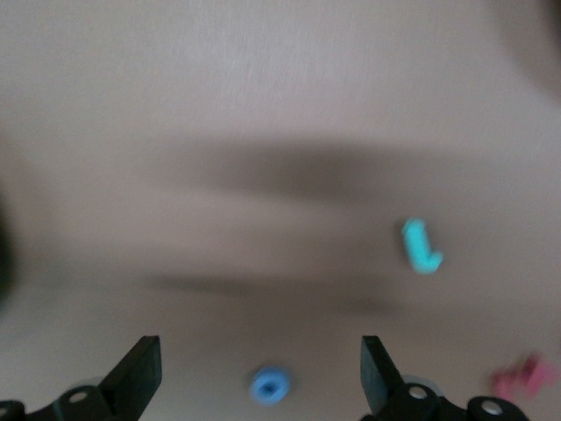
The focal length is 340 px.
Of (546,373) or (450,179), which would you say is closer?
(450,179)

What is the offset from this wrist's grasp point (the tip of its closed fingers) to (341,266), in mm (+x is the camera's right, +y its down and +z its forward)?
(47, -29, 53)

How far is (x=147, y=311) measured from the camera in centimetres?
23.1

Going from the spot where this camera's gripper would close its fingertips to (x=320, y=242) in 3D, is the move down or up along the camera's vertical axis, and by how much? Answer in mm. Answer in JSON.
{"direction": "up", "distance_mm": 45}

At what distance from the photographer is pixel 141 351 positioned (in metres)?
0.13

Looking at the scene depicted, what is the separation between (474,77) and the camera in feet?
0.60

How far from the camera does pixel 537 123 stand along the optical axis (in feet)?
0.62

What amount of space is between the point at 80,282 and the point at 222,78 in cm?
16.3

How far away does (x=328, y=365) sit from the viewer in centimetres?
24.0

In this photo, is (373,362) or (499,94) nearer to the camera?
(373,362)

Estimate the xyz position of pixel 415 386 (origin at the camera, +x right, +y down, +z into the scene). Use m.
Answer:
(0.042, 0.054, 0.107)

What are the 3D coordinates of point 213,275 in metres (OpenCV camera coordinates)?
(-0.046, 0.040, 0.222)

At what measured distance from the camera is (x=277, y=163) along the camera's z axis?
0.20 metres

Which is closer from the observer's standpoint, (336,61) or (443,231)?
(336,61)

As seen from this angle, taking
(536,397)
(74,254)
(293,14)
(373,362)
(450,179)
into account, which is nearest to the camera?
(373,362)

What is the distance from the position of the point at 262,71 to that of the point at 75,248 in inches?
6.41

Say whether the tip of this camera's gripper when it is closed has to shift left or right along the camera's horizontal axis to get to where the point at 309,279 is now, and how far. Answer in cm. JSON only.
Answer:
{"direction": "right", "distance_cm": 2.8}

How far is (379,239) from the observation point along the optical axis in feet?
0.69

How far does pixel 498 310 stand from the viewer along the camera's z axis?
0.733 ft

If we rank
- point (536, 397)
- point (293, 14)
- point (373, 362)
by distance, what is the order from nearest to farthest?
point (373, 362), point (293, 14), point (536, 397)

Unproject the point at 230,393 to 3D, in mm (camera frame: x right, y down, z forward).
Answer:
(-39, 132, 249)

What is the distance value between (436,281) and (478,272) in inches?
1.06

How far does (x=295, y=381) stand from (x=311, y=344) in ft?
0.11

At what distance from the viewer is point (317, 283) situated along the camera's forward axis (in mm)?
221

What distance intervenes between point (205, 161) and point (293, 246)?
0.245ft

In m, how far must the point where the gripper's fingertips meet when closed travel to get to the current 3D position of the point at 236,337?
0.08
